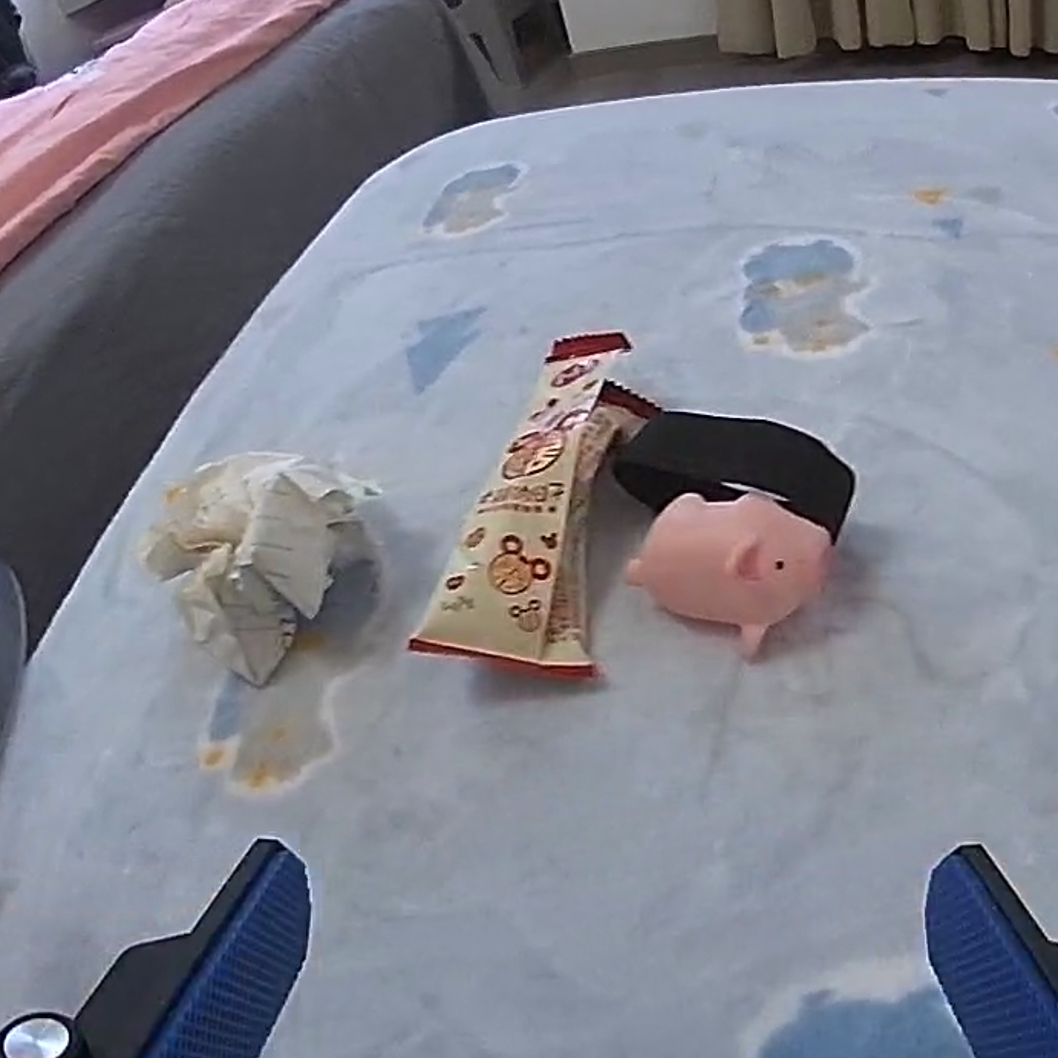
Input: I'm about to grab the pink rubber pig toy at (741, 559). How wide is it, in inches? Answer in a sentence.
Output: The pink rubber pig toy at (741, 559) has a width of 1.7in.
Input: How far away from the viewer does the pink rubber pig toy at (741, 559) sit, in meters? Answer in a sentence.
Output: The distance between the lens and the pink rubber pig toy at (741, 559) is 0.222m.
